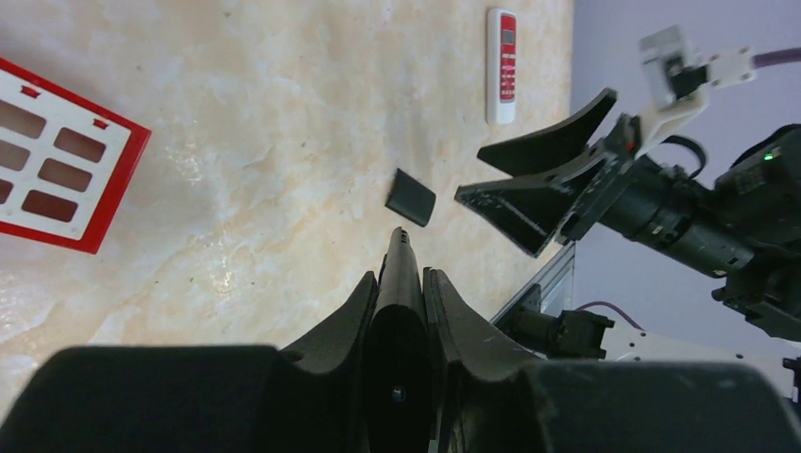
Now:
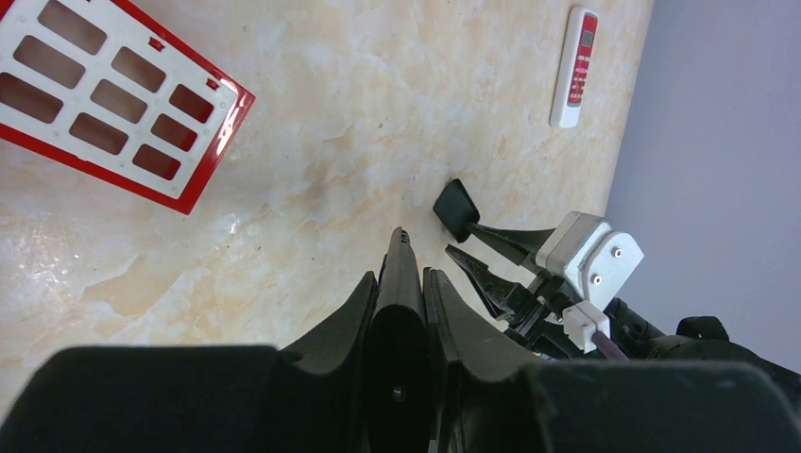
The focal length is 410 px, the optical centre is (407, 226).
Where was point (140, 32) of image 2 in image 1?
[10, 82]
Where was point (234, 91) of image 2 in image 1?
[126, 127]
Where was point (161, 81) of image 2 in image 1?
[41, 127]
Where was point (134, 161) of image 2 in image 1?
[24, 208]
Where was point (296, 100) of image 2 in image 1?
[206, 130]
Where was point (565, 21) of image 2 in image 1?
[483, 23]
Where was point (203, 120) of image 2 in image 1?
[96, 159]
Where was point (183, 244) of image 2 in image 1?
[106, 286]
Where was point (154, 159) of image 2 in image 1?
[46, 203]
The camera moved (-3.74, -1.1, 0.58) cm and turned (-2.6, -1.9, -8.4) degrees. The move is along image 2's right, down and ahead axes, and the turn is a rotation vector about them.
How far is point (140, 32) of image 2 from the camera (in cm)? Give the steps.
In image 1: (10, 82)
Lens distortion: small
With the camera's turn undone = (10, 82) rotated by (2.6, 1.9, 8.4) degrees = (54, 10)
Shift in x = 54 - 140 = -86 px
Pixels from centre = 54 - 407 = -353 px
Depth = (focal length × move right - pixels from centre × move ahead) / shift = (410 × (-3.74) - (-353) × 0.58) / (-86) = (-1533.4 - (-204.74)) / (-86) = -1328.66 / (-86) = 15.4 cm
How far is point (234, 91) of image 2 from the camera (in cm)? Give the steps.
In image 1: (126, 127)
Lens distortion: small
With the camera's turn undone = (126, 127) rotated by (2.6, 1.9, 8.4) degrees = (160, 71)
Shift in x = 160 - 234 = -74 px
Pixels from centre = 160 - 407 = -247 px
Depth = (focal length × move right - pixels from centre × move ahead) / shift = (410 × (-3.74) - (-247) × 0.58) / (-74) = (-1533.4 - (-143.26)) / (-74) = -1390.14 / (-74) = 18.8 cm
